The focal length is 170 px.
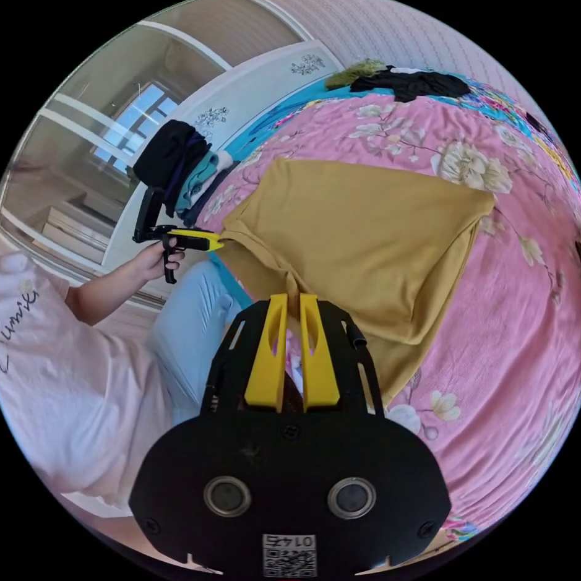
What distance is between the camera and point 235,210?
0.460 metres

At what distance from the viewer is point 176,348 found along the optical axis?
0.390 meters

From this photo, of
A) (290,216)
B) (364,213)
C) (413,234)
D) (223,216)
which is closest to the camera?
(413,234)

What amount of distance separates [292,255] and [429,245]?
214 mm

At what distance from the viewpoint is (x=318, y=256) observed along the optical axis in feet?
0.888

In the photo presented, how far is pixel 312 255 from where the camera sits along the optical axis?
0.276m

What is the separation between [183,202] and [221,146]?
2.462 ft

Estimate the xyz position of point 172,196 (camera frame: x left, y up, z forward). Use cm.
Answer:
(51.9, 41.6, 59.6)

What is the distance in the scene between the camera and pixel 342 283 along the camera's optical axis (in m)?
0.231

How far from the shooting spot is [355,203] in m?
0.269

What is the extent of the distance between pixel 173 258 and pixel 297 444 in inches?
15.31

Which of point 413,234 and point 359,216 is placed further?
point 359,216

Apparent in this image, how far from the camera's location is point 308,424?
4.5 centimetres

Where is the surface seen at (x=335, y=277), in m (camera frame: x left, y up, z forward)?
(-0.064, 0.019, 0.240)

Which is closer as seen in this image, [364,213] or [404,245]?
[404,245]

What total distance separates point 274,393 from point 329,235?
0.261m

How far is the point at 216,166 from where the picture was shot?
0.635m

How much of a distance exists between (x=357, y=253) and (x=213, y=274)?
0.476 metres

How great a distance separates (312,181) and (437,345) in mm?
377

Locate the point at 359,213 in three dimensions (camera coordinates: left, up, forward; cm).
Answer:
(-11.3, 12.7, 25.9)

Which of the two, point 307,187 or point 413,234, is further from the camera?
point 307,187

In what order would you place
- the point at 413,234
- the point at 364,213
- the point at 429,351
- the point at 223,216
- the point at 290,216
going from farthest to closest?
the point at 223,216 → the point at 290,216 → the point at 364,213 → the point at 413,234 → the point at 429,351

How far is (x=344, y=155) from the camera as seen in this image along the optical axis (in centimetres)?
34.3
